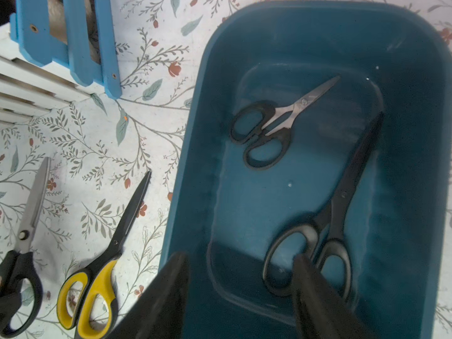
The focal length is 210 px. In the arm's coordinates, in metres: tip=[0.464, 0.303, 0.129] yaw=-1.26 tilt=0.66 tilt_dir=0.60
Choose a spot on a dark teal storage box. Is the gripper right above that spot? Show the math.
Dark teal storage box: at (429, 126)
Going straight down, the gripper lands at: (264, 224)
Error right in the image: about 0.118 m
Error up in the image: about 0.072 m
Image right, in the arm's axes = (cos(yaw), sin(yaw)) = (cos(-1.26), sin(-1.26)) = (0.306, -0.952)
Image up, in the arm's axes = (-sin(yaw), cos(yaw)) = (0.952, 0.306)
Move = error right * image right + error up * image up = 0.118 * (0.306, -0.952) + 0.072 * (0.952, 0.306) = (0.105, -0.090) m
Target = tip + move = (0.464, 0.303) + (0.105, -0.090) = (0.569, 0.213) m
Length of the move = sqrt(0.105^2 + (-0.090)^2) = 0.138 m
Lined up (within 0.02 m)? 0.138 >= 0.02, so no
